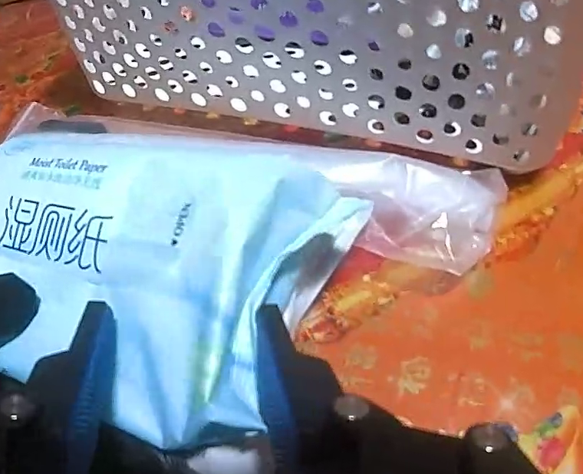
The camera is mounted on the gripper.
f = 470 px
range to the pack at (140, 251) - 4.9 inches
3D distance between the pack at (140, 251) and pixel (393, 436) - 3.3 inches
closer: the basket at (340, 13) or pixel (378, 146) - The basket at (340, 13)
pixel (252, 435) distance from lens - 5.1 inches
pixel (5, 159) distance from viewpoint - 5.6 inches
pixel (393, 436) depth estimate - 3.1 inches
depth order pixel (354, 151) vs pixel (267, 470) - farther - Pixel (354, 151)
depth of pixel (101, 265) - 5.0 inches
